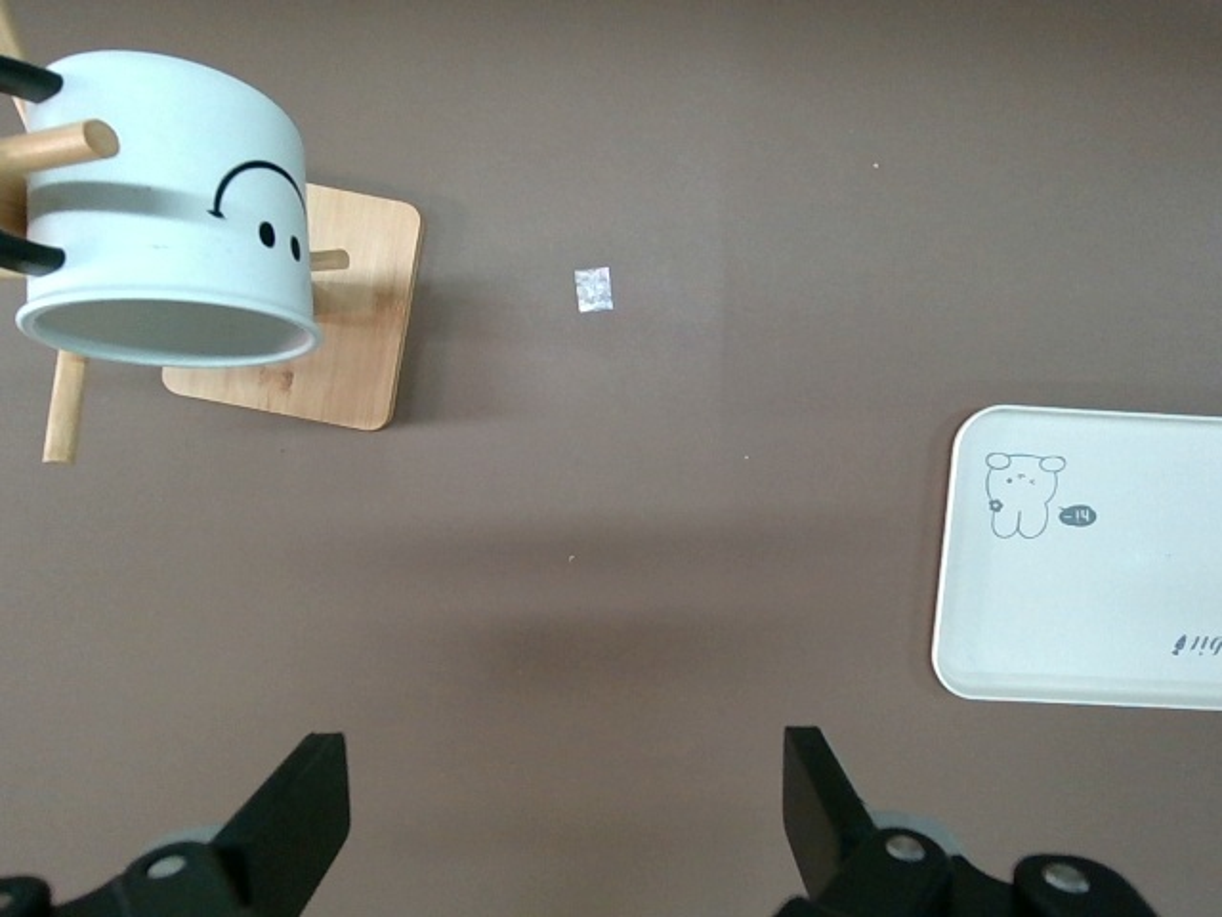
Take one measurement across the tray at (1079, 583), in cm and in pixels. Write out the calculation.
Real size: about 21.9 cm
Edges: (1075, 701), (1089, 411)
Size in pixels = sqrt((1089 - 1075)^2 + (701 - 411)^2) = 290 px
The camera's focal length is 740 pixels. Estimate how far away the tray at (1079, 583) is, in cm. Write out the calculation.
Distance = focal length * real size / size in pixels = 740 * 21.9 / 290 = 55.9 cm
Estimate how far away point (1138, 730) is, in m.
0.562
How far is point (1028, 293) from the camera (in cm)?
52.6
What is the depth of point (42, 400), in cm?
52.3
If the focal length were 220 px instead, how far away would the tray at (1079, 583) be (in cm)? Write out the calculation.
Distance = focal length * real size / size in pixels = 220 * 21.9 / 290 = 16.6 cm
